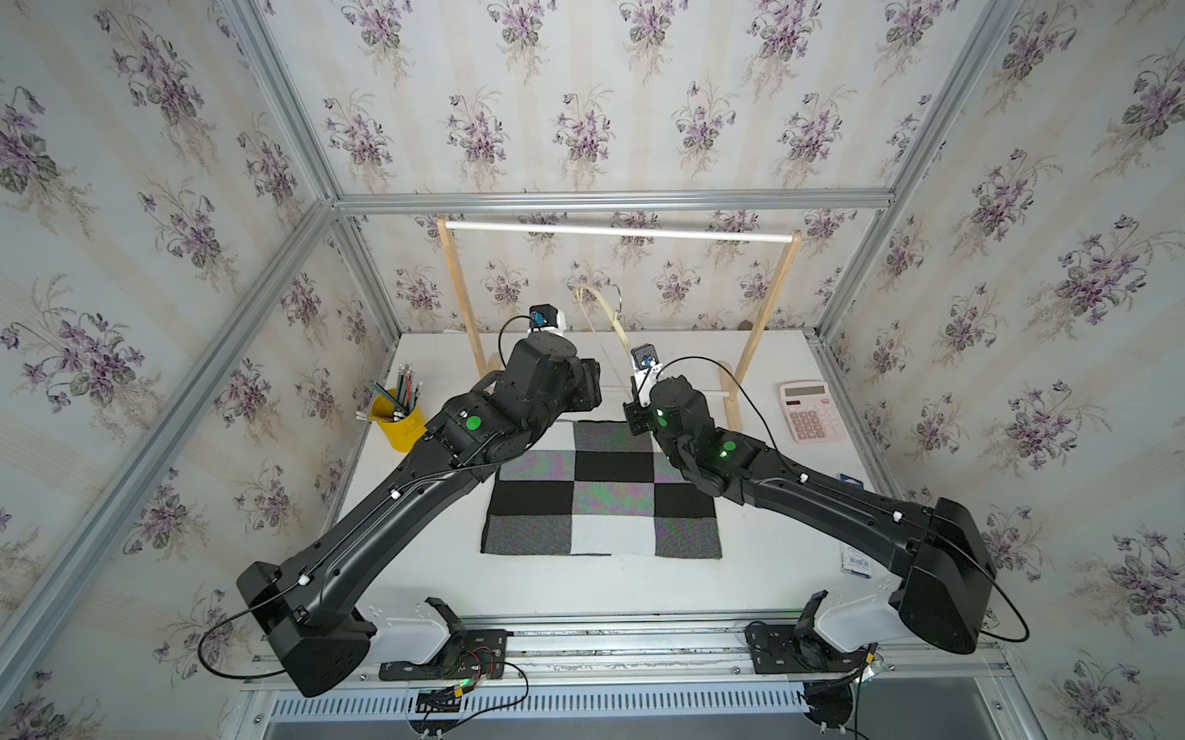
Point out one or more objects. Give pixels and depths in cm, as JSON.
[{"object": "coloured pencils bunch", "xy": [402, 405], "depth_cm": 95.7}]
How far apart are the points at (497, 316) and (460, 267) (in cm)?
38.7
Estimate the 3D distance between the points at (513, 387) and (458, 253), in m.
0.734
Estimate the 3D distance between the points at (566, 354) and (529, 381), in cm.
5.0
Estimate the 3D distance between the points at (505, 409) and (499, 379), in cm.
3.3
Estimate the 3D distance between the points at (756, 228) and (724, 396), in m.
0.402
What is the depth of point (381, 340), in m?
1.222
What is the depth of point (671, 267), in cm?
113.6
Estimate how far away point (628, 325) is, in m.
1.266
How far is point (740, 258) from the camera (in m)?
1.116
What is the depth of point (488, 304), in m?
1.198
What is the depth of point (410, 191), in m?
0.980
